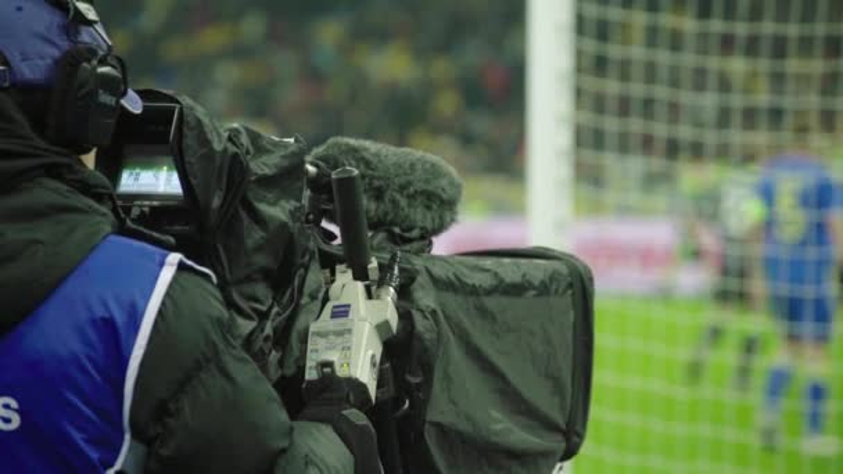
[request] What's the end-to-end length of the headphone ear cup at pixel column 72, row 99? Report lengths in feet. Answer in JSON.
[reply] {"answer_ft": 0.3}
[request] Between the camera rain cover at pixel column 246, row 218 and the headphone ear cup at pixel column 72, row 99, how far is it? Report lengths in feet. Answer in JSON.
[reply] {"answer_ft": 0.8}
